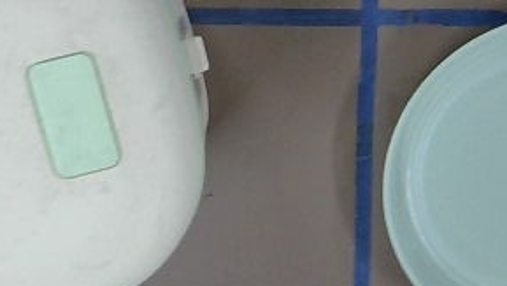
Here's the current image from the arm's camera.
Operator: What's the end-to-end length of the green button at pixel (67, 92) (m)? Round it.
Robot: 0.04 m
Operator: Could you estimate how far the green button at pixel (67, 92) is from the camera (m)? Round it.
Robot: 0.30 m
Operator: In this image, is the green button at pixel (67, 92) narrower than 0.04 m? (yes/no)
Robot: yes
